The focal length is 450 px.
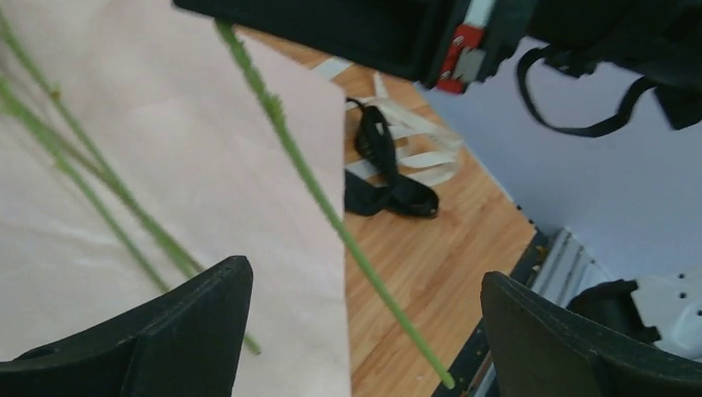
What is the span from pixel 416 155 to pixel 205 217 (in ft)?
1.00

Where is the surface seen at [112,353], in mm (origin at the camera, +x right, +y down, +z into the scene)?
(-39, 25, 72)

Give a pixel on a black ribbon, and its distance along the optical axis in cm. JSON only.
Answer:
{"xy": [385, 169], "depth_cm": 51.7}

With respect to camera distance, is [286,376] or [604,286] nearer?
[286,376]

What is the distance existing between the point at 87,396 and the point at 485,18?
125 millimetres

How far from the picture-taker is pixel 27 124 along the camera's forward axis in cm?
33.7

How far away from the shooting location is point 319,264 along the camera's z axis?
0.41 m

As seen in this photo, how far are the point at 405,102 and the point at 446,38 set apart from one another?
54.8 cm

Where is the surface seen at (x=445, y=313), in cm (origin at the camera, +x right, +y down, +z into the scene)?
(10.1, 12.4, 46.8)

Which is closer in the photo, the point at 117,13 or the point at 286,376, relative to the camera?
the point at 286,376

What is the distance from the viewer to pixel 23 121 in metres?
0.34

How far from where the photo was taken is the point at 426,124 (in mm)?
634

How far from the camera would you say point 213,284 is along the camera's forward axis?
11.9 centimetres

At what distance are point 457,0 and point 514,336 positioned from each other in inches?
3.60

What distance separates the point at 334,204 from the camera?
45.5 centimetres

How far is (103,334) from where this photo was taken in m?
0.08

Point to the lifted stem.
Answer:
[319, 193]

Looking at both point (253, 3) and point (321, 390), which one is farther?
point (321, 390)

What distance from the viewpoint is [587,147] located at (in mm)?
670
